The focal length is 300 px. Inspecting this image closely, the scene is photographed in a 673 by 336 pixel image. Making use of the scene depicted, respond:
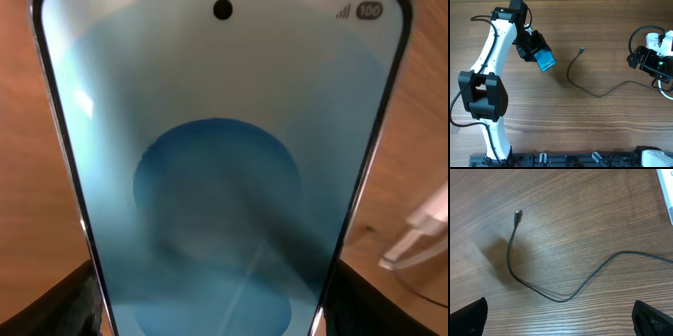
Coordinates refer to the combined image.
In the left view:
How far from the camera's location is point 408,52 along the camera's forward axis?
0.25m

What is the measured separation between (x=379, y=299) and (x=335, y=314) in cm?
1.7

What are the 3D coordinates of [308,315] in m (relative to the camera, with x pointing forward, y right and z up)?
(0.093, 0.026, -0.045)

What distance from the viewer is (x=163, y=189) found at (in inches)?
2.81

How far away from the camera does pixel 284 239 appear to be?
7.8 centimetres

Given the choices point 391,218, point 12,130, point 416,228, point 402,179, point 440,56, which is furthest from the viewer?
point 416,228

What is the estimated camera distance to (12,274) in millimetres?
225

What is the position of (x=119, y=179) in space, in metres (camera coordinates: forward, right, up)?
(0.070, -0.024, -0.003)

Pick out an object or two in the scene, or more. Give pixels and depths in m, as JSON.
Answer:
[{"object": "phone", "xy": [217, 168], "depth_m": 0.069}]

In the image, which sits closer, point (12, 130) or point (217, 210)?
point (217, 210)

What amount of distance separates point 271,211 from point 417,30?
0.815 ft

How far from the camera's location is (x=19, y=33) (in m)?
0.14

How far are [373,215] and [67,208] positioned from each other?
37.0 cm

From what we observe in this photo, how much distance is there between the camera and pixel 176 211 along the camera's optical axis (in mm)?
75

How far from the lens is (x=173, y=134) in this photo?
6.5 cm

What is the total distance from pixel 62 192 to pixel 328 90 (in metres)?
0.19

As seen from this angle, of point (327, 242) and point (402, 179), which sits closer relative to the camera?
point (327, 242)

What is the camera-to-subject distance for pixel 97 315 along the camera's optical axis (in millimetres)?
83
